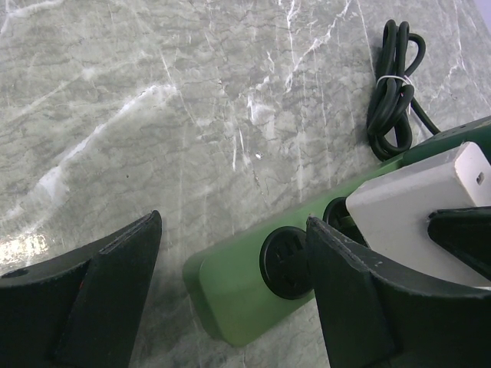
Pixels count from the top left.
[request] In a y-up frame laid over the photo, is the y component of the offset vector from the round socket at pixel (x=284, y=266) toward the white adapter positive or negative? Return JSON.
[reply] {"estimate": "positive"}
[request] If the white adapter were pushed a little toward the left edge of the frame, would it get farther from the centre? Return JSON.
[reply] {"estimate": "no"}
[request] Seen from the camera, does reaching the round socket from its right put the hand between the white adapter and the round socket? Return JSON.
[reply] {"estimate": "yes"}
